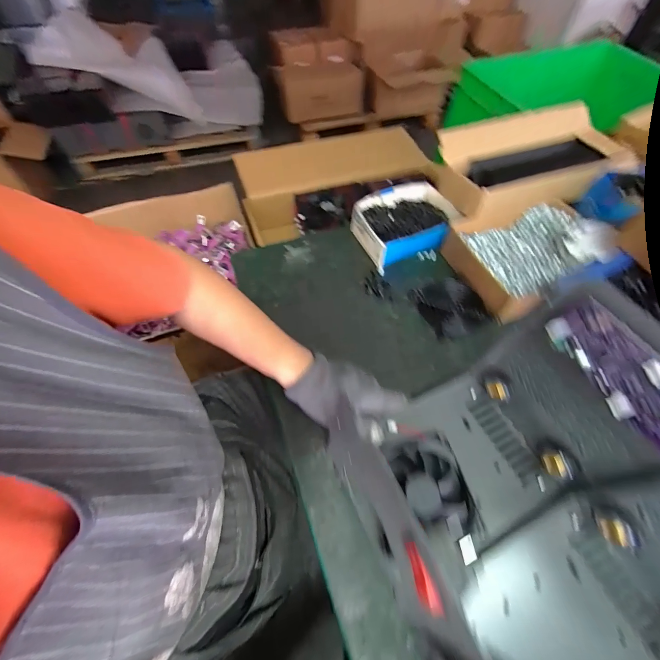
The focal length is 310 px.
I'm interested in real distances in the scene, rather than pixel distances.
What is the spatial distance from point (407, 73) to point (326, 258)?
2249mm

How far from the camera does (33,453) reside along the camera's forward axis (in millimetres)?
161

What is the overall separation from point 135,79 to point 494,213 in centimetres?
207.1

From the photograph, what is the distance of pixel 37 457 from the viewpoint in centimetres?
16.3

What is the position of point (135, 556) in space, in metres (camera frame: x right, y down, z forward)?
(-0.128, 0.149, 0.203)

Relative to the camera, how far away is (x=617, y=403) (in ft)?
0.76

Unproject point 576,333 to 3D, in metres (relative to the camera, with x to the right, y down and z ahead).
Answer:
(0.197, 0.003, 0.247)

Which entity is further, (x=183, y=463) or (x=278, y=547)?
(x=278, y=547)

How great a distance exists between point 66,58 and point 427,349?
2.39m

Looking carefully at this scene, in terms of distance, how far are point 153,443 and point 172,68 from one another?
8.072 feet

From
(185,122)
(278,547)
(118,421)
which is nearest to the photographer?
(118,421)

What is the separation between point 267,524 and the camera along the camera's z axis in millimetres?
400

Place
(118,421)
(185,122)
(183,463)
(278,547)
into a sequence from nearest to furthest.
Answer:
(118,421), (183,463), (278,547), (185,122)

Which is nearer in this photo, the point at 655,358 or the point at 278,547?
the point at 655,358

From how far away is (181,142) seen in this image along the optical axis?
1.82m

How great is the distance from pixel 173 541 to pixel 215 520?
6.6 centimetres

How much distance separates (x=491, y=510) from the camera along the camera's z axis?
310 millimetres

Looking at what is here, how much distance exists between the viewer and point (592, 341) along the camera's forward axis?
23.9cm

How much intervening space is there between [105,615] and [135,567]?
0.03 meters

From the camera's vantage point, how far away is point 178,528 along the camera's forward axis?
23.1cm

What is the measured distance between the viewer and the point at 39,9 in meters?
1.53

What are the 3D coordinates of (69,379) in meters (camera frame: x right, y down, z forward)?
(-0.151, 0.028, 0.179)

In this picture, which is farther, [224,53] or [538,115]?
[224,53]
